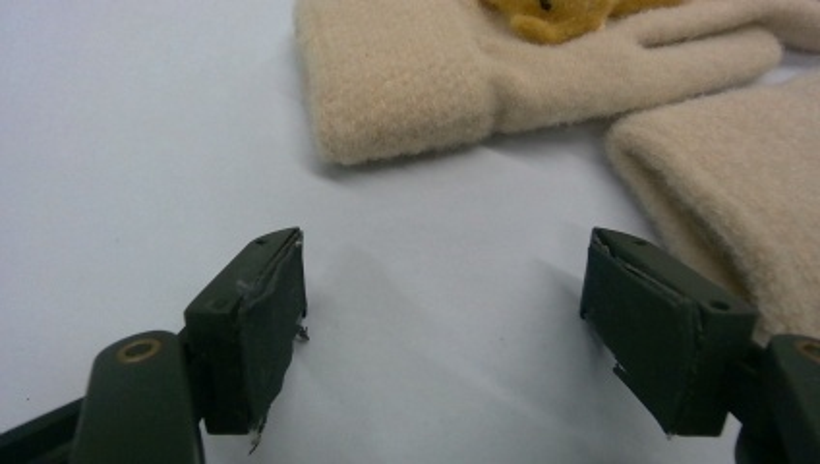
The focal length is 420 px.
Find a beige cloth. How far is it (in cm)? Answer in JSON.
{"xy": [426, 78], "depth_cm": 12.0}
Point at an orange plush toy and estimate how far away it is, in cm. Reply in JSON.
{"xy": [548, 22], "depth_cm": 13.3}
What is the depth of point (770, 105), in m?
0.116
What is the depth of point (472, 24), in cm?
13.7
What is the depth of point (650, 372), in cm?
7.2
